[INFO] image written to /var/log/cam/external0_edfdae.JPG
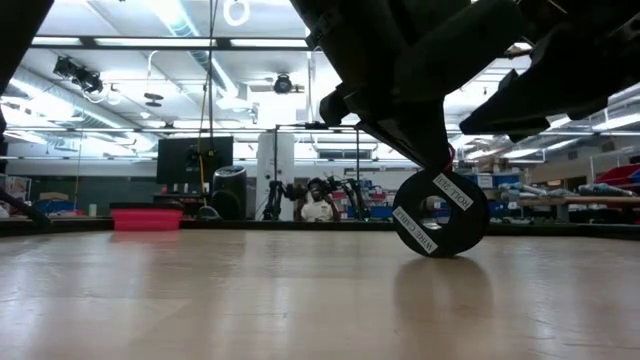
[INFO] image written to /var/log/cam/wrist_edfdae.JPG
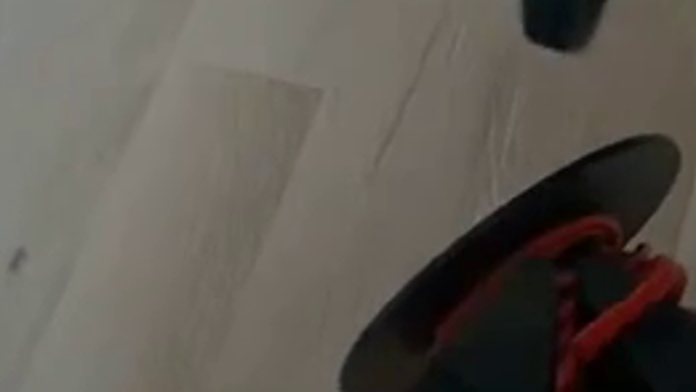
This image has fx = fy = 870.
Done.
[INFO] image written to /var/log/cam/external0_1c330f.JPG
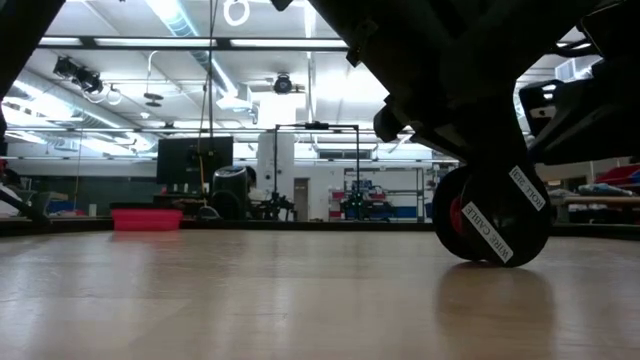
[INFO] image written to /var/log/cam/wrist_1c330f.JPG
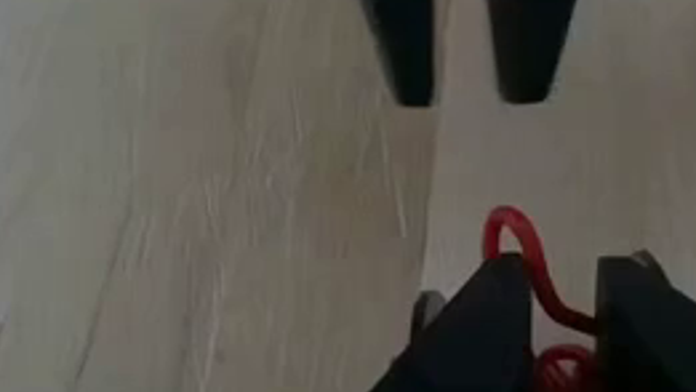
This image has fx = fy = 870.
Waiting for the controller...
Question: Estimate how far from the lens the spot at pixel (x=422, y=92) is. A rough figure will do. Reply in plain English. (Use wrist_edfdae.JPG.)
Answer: Measured from the camera, the spot at pixel (x=422, y=92) is 20 centimetres away.

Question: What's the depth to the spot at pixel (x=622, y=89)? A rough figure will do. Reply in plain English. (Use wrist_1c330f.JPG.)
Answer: Relative to the camera, the spot at pixel (x=622, y=89) sits at a depth of 18 centimetres.

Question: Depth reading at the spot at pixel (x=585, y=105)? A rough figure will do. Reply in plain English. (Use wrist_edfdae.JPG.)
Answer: Along the camera's viewing axis, the spot at pixel (x=585, y=105) is 18 centimetres out.

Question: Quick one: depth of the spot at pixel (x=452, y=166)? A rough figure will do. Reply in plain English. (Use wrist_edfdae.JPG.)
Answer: The spot at pixel (x=452, y=166) has a depth from the camera of 19 centimetres.

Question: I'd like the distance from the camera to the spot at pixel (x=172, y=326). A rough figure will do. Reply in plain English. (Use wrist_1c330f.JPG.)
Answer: Seen from the camera, the spot at pixel (x=172, y=326) lies at a depth of 19 centimetres.

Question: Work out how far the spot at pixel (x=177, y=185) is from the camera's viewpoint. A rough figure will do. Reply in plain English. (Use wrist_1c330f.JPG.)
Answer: The scene depth at the spot at pixel (x=177, y=185) is 20 centimetres.

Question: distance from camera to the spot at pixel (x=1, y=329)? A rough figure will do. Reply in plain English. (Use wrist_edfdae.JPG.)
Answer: The distance between the lens and the spot at pixel (x=1, y=329) is 21 centimetres.

